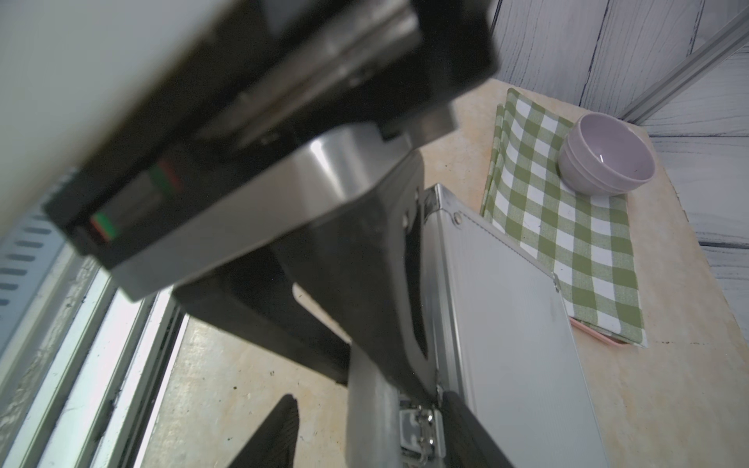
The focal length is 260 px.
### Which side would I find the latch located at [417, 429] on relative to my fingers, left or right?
Right

